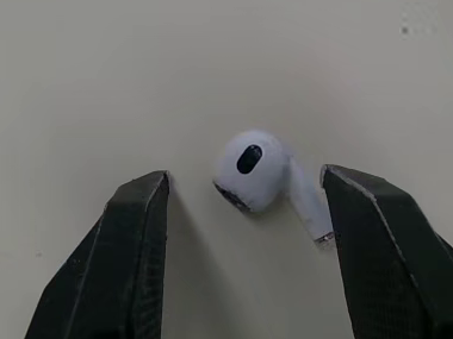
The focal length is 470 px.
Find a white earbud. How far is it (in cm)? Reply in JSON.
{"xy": [258, 170], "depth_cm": 10.1}
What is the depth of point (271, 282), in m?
0.10
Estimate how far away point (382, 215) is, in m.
0.07
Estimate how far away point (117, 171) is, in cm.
10.2
